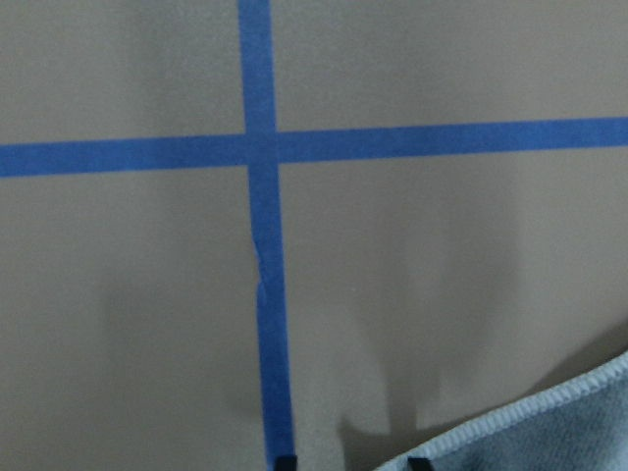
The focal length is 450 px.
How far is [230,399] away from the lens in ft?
0.520

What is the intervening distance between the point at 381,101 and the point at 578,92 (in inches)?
2.75

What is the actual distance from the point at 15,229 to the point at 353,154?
11.3 centimetres

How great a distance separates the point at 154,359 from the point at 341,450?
0.074 m

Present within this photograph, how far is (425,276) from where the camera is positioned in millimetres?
160

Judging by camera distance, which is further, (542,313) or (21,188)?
(542,313)

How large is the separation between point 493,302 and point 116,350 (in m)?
0.132

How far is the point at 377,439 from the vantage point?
0.165 m

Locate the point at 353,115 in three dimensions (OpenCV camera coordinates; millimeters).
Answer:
(13, -40, 152)

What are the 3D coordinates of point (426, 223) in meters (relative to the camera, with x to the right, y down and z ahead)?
(0.039, -0.004, 0.158)

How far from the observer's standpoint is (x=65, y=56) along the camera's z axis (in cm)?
14.2

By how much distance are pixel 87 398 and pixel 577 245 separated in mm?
180

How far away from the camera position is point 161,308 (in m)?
0.153

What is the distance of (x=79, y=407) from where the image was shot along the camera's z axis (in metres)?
0.154

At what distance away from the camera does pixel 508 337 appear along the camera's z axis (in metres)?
0.165

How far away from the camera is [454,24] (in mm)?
151

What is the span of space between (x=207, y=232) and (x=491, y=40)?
0.115m

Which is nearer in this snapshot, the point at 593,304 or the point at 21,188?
the point at 21,188

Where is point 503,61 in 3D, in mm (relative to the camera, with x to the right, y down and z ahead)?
(64, -59, 154)

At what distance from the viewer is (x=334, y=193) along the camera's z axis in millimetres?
154
